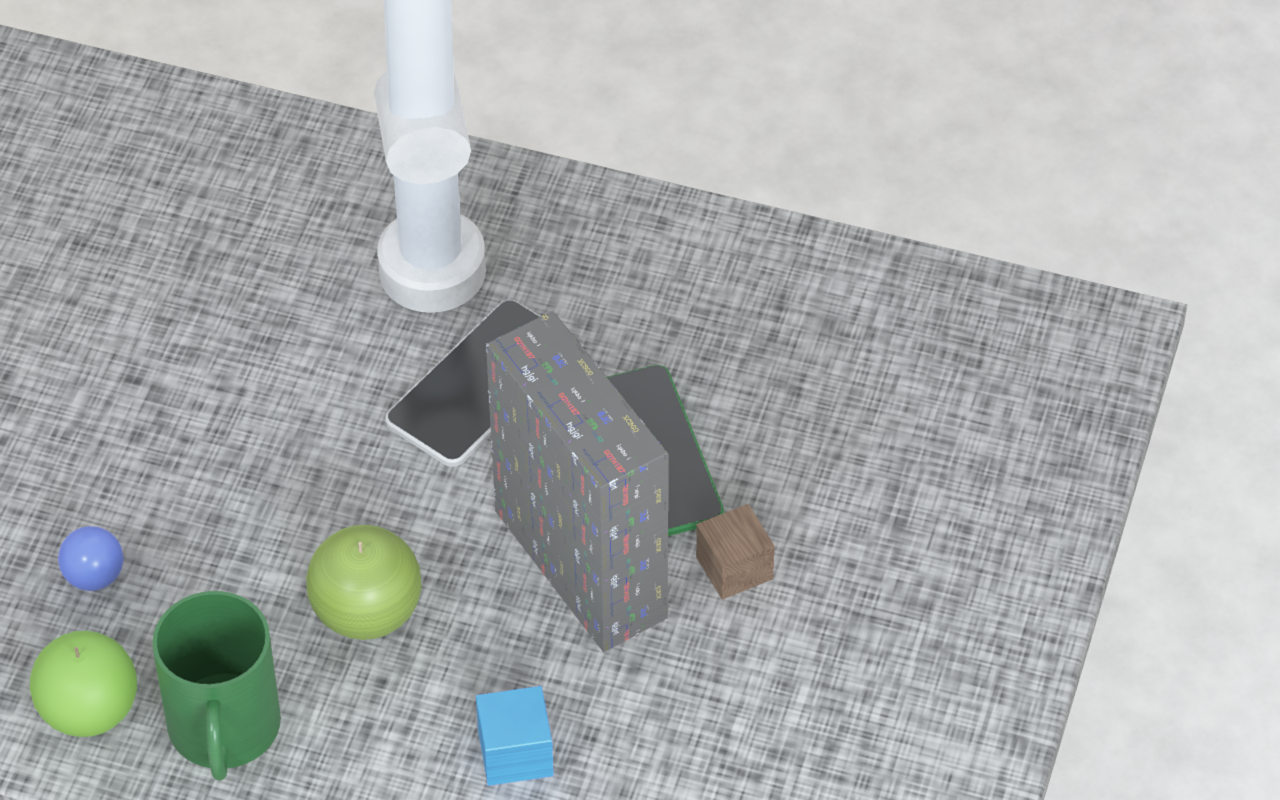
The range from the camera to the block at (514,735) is 283cm.
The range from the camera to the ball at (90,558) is 293cm.
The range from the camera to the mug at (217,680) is 291cm.
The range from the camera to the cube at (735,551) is 293cm.
